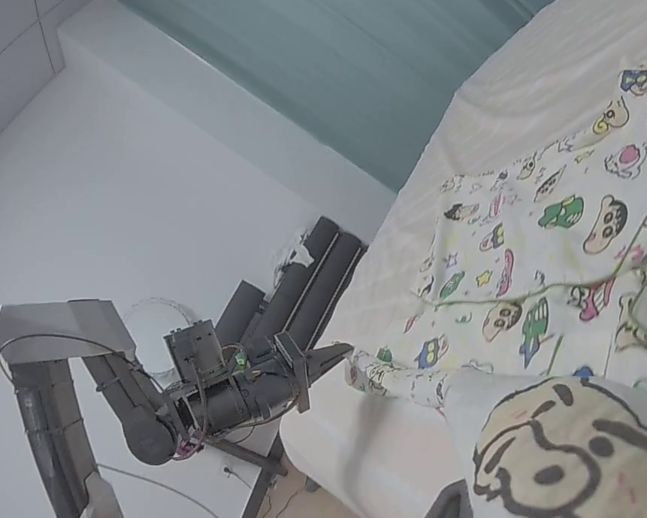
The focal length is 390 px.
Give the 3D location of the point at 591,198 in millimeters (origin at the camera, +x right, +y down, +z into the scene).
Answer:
(225, -57, 278)

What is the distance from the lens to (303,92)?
2.43 metres

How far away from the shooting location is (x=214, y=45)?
247.5 centimetres

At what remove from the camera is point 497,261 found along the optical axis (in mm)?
368

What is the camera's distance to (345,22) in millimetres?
1876

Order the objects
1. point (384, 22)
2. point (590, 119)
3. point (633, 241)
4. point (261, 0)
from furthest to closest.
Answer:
1. point (261, 0)
2. point (384, 22)
3. point (590, 119)
4. point (633, 241)

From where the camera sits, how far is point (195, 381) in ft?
1.45

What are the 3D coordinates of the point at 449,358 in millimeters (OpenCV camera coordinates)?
(120, 99, 362)

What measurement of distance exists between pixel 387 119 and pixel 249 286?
130.1cm

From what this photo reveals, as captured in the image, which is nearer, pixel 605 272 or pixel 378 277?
pixel 605 272

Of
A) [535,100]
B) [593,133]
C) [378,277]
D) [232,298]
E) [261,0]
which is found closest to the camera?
[593,133]

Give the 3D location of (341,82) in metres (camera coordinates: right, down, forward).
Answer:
(0.058, -1.020, 2.218)

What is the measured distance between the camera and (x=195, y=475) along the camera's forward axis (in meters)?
2.28

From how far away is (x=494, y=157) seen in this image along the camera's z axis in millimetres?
601

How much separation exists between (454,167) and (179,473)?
7.868 feet

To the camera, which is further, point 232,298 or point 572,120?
point 232,298

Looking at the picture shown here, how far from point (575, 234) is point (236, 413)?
40.0cm

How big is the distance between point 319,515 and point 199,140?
2.25m

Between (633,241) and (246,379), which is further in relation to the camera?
(246,379)

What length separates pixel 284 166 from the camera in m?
2.67

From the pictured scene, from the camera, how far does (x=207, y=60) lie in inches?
103.64

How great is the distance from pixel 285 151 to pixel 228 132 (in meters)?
0.40

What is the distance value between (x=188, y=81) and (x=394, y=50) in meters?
1.48
